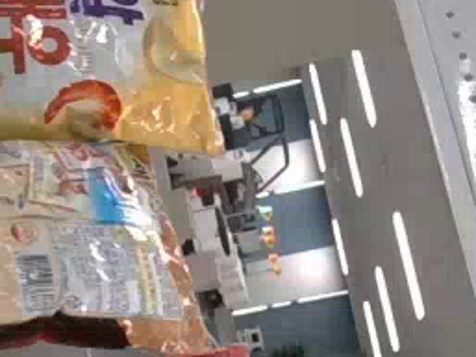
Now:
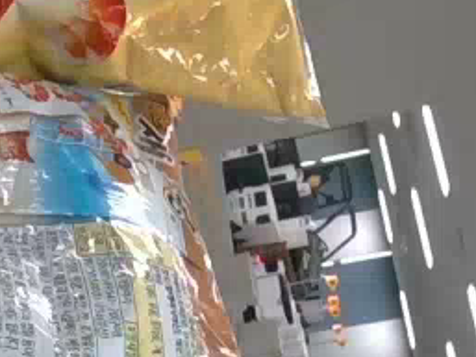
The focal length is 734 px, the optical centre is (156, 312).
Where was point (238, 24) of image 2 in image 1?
[179, 106]
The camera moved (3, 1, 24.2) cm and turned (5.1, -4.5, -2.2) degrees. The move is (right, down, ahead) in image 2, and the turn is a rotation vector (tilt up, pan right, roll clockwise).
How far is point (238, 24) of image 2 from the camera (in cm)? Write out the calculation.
Same point in image 1: (179, 106)
Lens distortion: small
Without the rotation = (179, 106) rotated by (-5.1, 4.5, 2.2) degrees = (242, 176)
Disparity in y = 176 - 24 = 152 px
Pixels from centre = 176 - 312 = -136 px
Depth = (focal length · move down - pixels from centre · move ahead) / disparity = (734 · 1 - (-136) · 24.2) / 152 = (734 - (-3291.2)) / 152 = 4025.2 / 152 = 26.5 cm
